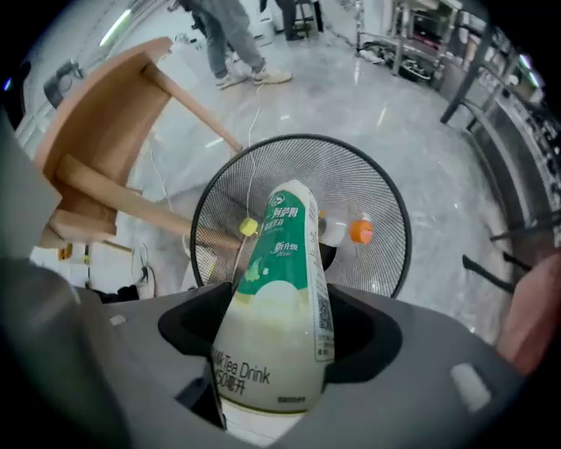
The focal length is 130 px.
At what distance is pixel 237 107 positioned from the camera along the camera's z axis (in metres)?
0.625

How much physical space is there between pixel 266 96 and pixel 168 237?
2.954ft

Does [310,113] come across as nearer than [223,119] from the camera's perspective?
Yes

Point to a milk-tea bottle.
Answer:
[278,299]

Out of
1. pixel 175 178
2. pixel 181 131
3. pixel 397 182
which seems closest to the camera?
pixel 397 182

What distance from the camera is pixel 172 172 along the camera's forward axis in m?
0.608

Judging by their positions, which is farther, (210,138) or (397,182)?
(210,138)

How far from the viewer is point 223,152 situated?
53.3 centimetres

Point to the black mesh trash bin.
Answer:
(387, 218)

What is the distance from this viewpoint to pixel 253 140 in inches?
19.86

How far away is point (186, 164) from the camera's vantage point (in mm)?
587

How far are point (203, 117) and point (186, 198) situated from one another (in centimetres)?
35.2

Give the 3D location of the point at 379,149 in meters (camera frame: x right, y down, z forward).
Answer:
(0.363, -0.255, 0.379)

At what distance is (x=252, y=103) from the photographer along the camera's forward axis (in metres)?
0.597

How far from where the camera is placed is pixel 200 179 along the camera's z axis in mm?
526

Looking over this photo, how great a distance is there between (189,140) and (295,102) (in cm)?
64.5

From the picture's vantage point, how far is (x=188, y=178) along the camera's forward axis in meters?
0.550

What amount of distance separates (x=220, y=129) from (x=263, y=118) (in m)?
0.259

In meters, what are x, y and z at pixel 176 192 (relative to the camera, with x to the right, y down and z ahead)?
(-0.501, -0.136, 0.550)
